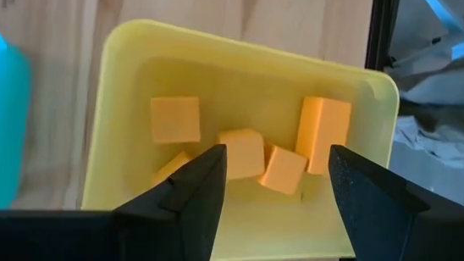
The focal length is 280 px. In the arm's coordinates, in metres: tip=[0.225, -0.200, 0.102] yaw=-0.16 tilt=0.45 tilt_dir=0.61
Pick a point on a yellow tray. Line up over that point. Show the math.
Yellow tray: pixel (251, 81)
Going straight down, the gripper lands at: (222, 129)
Error right in the image ≈ 0.023 m
Error up in the image ≈ 0.038 m
Image right, in the arm's axes = (cos(yaw), sin(yaw)) = (cos(-0.16), sin(-0.16)) = (0.987, -0.159)
Image up, in the arm's axes = (-sin(yaw), cos(yaw)) = (0.159, 0.987)
Move = error right · image right + error up · image up = 0.023 · (0.987, -0.159) + 0.038 · (0.159, 0.987) = (0.029, 0.034) m
Goal = tip + move = (0.225, -0.200) + (0.029, 0.034) = (0.254, -0.166) m
Length of the move = √(0.029² + 0.034²) = 0.045 m
Lined up before the move (within 0.02 m)? 0.045 ≥ 0.02, so no
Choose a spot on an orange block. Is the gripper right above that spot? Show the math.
Orange block: pixel (243, 141)
Going straight down, the gripper lands at: (222, 129)
Error right in the image ≈ 0.009 m
Error up in the image ≈ -0.007 m
Image right, in the arm's axes = (cos(yaw), sin(yaw)) = (cos(-0.16), sin(-0.16)) = (0.987, -0.159)
Image up, in the arm's axes = (-sin(yaw), cos(yaw)) = (0.159, 0.987)
Move = error right · image right + error up · image up = 0.009 · (0.987, -0.159) + (-0.007) · (0.159, 0.987) = (0.008, -0.008) m
Goal = tip + move = (0.225, -0.200) + (0.008, -0.008) = (0.233, -0.208) m
Length of the move = √(0.008² + (-0.008)²) = 0.011 m
Lined up (within 0.02 m)? 0.011 < 0.02, so yes
